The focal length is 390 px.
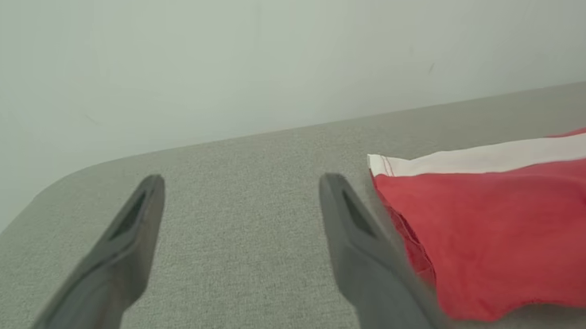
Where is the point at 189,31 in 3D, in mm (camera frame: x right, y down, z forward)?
(-166, -215, 611)

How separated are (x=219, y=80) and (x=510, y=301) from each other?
534 mm

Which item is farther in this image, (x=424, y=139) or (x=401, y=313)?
(x=424, y=139)

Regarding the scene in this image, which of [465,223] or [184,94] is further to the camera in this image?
[184,94]

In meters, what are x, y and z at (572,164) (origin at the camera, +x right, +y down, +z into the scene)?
(0.205, 0.001, 0.312)

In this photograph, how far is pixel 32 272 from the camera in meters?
0.32

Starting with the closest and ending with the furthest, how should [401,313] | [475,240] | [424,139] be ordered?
[401,313] → [475,240] → [424,139]

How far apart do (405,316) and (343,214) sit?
2.8 centimetres

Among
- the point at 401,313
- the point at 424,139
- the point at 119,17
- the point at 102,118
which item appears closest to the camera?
the point at 401,313

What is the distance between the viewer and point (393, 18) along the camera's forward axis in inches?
25.24

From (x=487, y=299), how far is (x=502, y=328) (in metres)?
0.02

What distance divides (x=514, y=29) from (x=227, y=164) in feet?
1.75

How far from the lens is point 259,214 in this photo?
34.1 cm

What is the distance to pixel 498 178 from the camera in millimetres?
307

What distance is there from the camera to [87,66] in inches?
24.18

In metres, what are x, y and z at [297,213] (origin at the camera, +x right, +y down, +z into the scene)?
(0.004, 0.042, 0.334)

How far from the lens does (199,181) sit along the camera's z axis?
41.3 centimetres

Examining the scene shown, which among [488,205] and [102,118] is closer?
[488,205]

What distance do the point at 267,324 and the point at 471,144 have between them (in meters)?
0.27

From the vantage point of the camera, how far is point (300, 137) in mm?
473

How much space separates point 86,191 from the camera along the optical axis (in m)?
0.45

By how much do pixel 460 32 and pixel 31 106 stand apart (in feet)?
2.42

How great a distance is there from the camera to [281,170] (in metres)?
0.40
